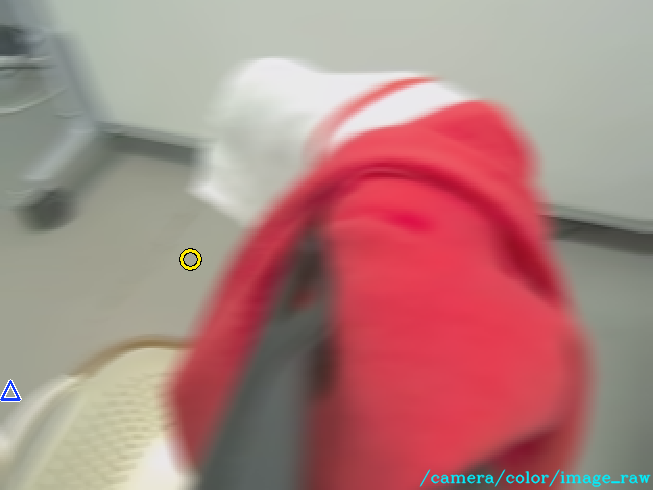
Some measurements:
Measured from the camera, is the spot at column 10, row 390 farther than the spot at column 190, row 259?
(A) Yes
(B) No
B
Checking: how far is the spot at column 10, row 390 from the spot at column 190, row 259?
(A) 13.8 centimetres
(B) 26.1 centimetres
B
